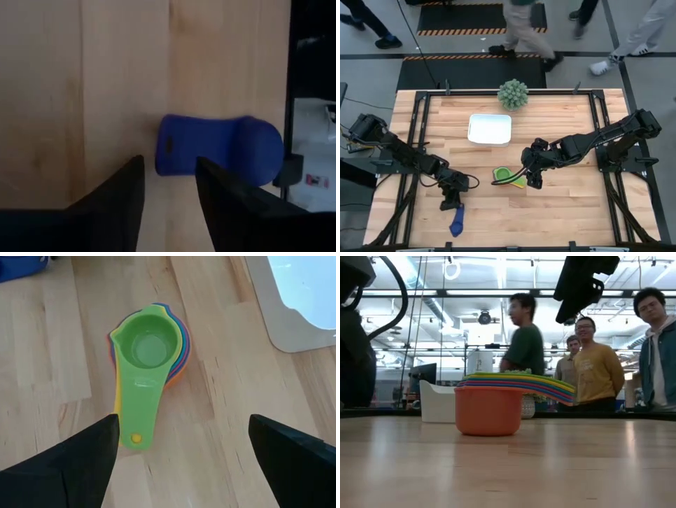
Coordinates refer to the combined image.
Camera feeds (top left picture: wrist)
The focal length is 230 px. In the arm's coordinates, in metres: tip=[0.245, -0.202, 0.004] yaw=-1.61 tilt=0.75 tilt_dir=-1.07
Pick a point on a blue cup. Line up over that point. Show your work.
Blue cup: pixel (219, 146)
Spot straight below the gripper: (162, 165)
Offset right in the image ≈ 0.042 m
Offset up in the image ≈ 0.008 m
Image right, in the arm's axes = (cos(yaw), sin(yaw)) = (cos(-1.61), sin(-1.61)) = (-0.039, -0.999)
Image up, in the arm's axes = (-sin(yaw), cos(yaw)) = (0.999, -0.039)
Move = offset right * image right + offset up * image up = 0.042 * (-0.039, -0.999) + 0.008 * (0.999, -0.039) = (0.006, -0.042) m
Target = tip + move = (0.245, -0.202) + (0.006, -0.042) = (0.251, -0.244) m
Length of the move = sqrt(0.006^2 + (-0.042)^2) = 0.042 m
Lined up before the move (within 0.02 m)? 0.042 >= 0.02, so no
